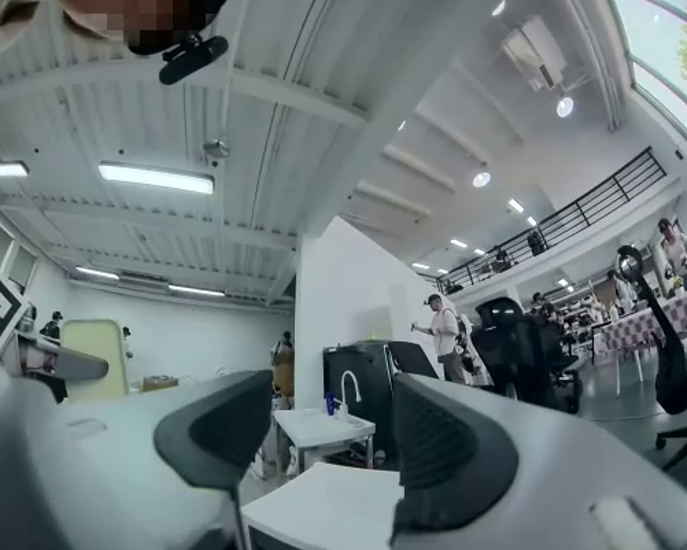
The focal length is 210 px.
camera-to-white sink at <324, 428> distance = 3 feet
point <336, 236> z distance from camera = 12 feet
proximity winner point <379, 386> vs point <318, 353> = point <379, 386>
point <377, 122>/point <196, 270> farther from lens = point <196, 270>
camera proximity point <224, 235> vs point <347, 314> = point <224, 235>
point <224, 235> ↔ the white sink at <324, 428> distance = 8 feet
